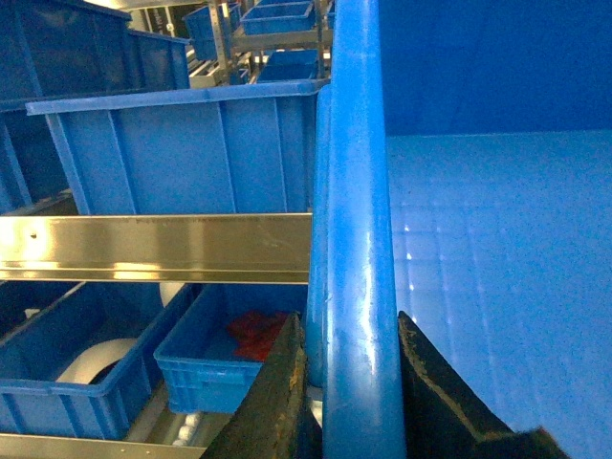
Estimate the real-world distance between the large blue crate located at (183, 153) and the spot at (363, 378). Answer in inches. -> ~17.7 inches.
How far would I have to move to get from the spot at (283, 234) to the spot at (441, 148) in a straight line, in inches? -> ~9.7 inches.
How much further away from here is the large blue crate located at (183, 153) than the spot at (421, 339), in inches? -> ~15.3 inches.
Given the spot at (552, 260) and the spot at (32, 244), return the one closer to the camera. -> The spot at (552, 260).
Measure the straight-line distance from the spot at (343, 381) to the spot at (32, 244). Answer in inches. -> ~24.3 inches.
